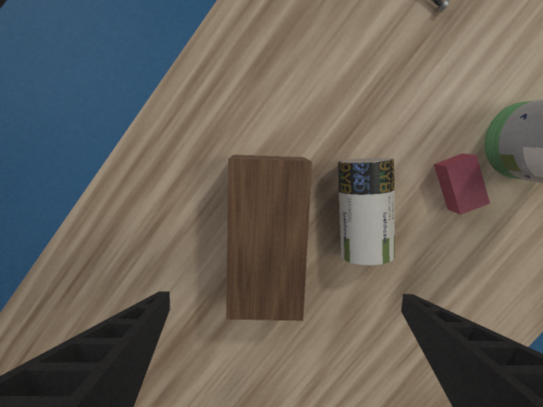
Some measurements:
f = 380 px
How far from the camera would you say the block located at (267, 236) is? 21.0 centimeters
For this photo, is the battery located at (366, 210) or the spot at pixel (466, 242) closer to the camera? the battery located at (366, 210)
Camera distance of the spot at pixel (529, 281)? 26.3 centimeters
